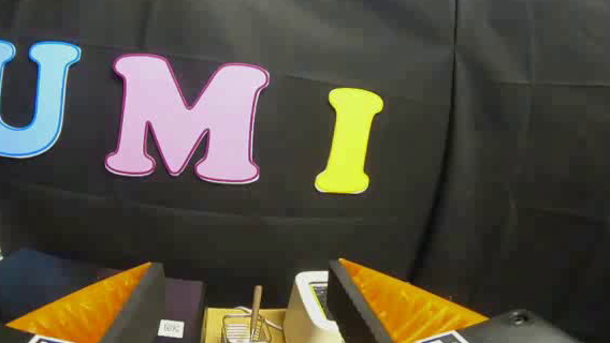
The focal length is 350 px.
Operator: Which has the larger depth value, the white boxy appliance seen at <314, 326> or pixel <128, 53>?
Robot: Pixel <128, 53> is further away.
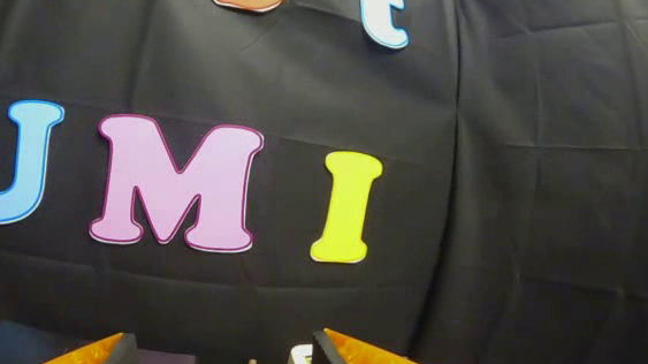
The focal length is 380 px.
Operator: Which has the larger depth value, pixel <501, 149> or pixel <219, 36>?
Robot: Pixel <501, 149> is further away.
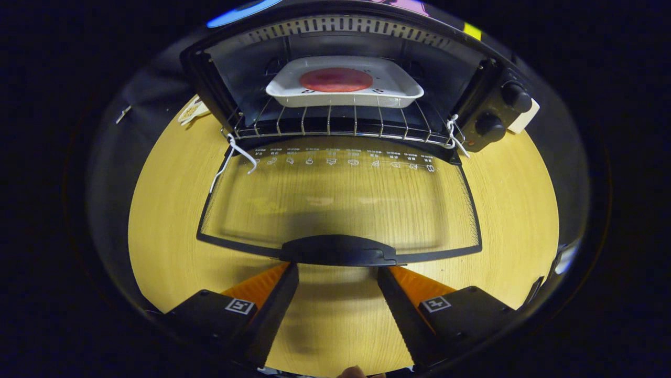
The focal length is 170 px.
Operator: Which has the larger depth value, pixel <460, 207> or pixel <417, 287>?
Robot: Pixel <460, 207> is further away.
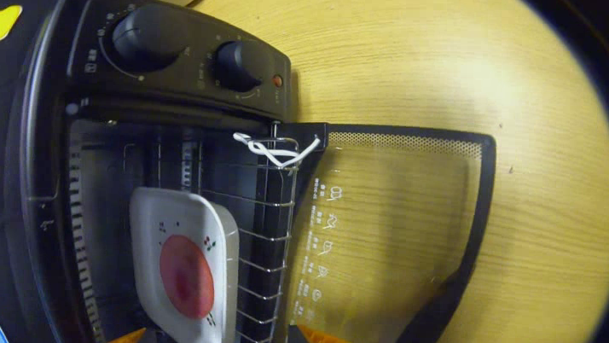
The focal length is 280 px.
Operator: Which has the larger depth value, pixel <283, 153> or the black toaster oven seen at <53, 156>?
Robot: Pixel <283, 153> is further away.
